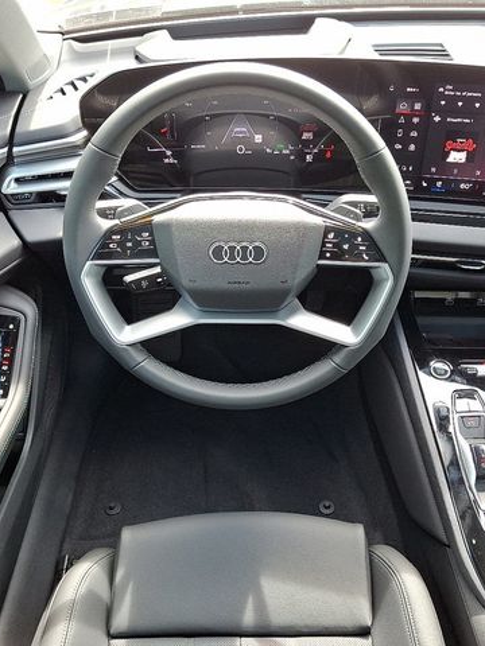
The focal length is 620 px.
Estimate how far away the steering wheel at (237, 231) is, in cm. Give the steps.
Edges: (62, 234), (412, 234)
Actual span: about 38.3 cm
Span in pixels = 412 - 62 = 350 px
Depth = focal length * actual span / span in pixels = 620 * 38.3 / 350 = 67.8 cm
